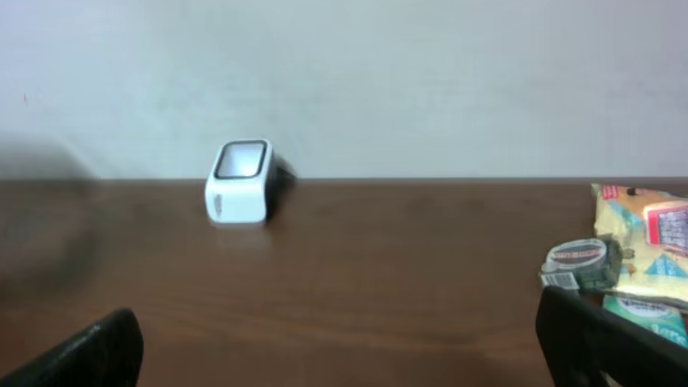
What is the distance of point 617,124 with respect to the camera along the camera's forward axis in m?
0.554

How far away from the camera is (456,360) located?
0.345m

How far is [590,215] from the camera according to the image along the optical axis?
1.699 ft

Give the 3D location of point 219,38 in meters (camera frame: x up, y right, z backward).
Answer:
(0.232, -0.187, -0.572)

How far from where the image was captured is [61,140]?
703 mm

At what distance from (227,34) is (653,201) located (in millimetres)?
591

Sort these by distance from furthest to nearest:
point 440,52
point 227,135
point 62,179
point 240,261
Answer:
point 62,179 > point 227,135 > point 440,52 > point 240,261

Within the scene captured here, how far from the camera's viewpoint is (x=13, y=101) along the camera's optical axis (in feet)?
2.220

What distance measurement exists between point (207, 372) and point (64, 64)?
1.925ft

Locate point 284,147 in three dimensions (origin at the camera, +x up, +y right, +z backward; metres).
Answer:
(0.076, -0.099, -0.644)

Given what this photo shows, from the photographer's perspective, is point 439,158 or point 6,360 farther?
point 439,158

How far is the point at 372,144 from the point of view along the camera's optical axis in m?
0.619

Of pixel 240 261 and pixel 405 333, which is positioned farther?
pixel 240 261

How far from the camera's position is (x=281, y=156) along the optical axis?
65.3cm

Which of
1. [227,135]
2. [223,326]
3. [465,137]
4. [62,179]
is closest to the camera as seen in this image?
[223,326]

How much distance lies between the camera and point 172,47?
58.9cm

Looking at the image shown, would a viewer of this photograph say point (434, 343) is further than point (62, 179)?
No

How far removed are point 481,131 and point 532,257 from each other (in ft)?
0.688

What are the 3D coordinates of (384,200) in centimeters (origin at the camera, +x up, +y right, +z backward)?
(-1.1, 6.0, -59.0)

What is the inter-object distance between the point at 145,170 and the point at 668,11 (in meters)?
0.816

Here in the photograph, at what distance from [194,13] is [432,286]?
50.1 centimetres

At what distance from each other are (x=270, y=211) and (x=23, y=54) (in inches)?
20.05

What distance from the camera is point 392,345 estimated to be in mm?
362
